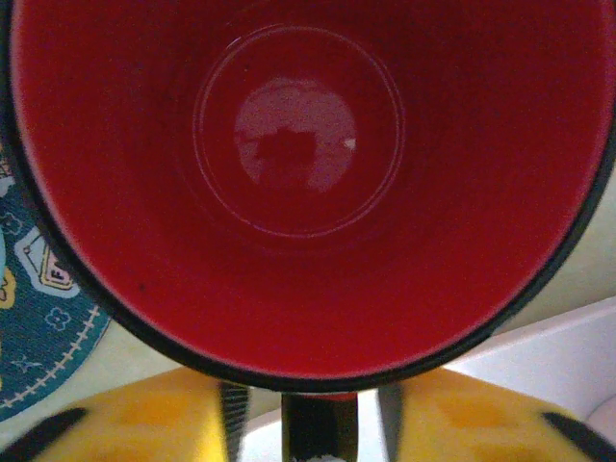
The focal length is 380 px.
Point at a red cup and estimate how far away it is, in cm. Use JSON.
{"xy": [311, 194], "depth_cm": 13.9}
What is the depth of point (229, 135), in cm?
13.2
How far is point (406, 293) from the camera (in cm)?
8.2
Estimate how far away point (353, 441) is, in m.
0.08
